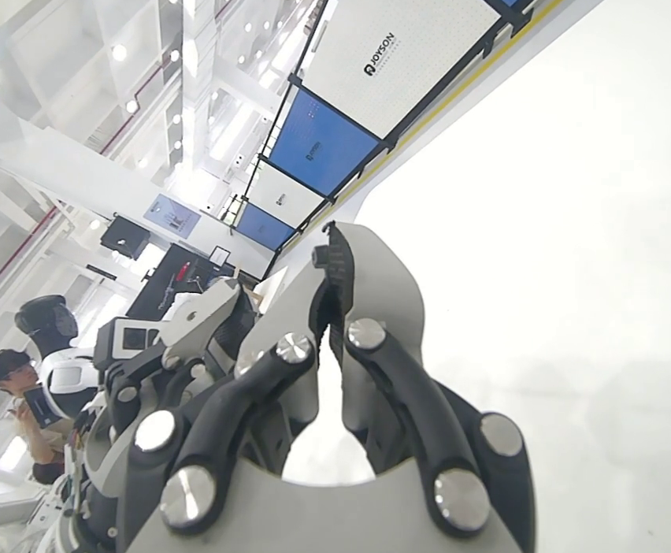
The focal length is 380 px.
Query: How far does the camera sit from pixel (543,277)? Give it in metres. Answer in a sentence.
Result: Relative to the camera, pixel (543,277) sits at a depth of 0.227 metres.
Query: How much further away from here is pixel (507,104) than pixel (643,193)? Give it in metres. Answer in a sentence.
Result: Pixel (507,104) sits deeper in the scene than pixel (643,193), by 0.181 metres.
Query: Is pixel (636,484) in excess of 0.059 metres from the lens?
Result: yes
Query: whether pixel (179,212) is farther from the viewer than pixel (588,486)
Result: yes
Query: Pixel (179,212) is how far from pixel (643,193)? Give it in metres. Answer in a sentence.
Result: The real-world distance between pixel (643,193) and pixel (179,212) is approximately 5.664 metres.
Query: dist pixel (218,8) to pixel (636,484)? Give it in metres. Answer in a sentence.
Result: The estimated distance from pixel (636,484) to pixel (218,8) is 8.479 metres.
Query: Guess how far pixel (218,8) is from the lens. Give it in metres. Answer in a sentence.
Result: The camera sees pixel (218,8) at a depth of 6.402 metres.
